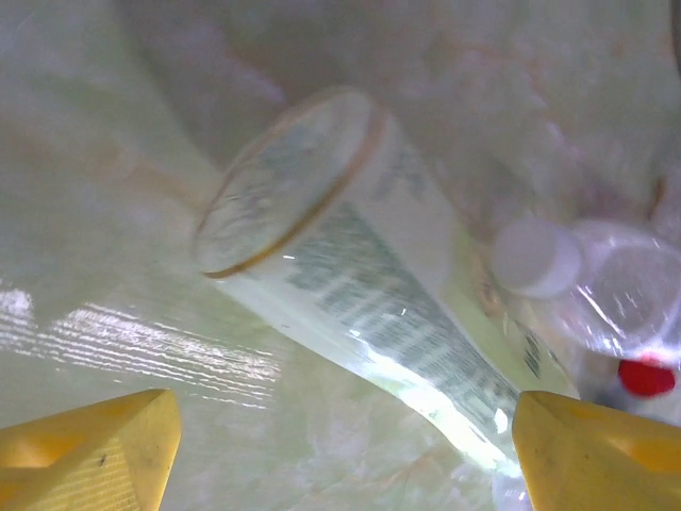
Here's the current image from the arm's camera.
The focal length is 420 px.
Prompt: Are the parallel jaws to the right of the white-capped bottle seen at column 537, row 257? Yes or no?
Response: no

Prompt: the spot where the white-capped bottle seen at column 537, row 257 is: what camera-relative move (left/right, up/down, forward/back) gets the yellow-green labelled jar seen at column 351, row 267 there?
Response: right: 75 mm, up: 2 mm, forward: 71 mm

